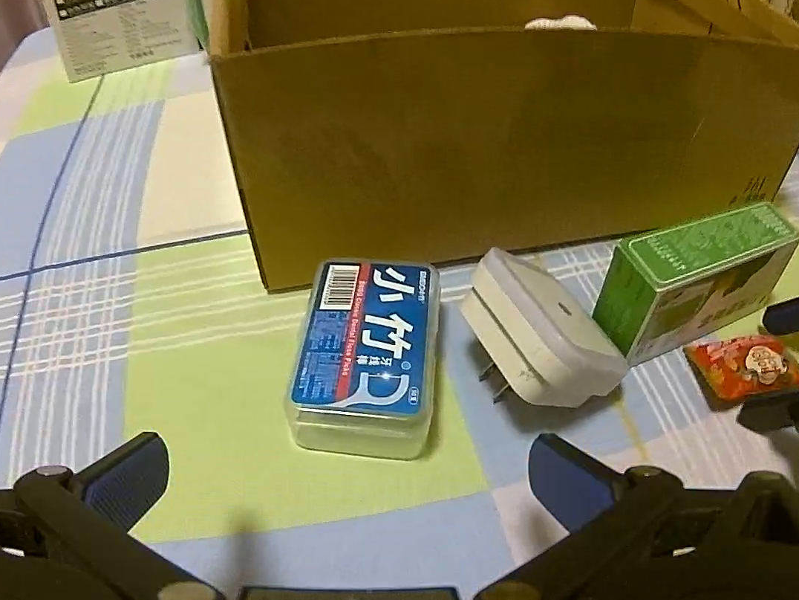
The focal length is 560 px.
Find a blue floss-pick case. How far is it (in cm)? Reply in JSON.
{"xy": [365, 352], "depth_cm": 21.5}
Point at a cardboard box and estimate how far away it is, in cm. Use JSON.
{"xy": [512, 159], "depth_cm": 23.3}
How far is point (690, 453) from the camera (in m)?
0.21
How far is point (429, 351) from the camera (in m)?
0.21
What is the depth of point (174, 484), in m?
0.21
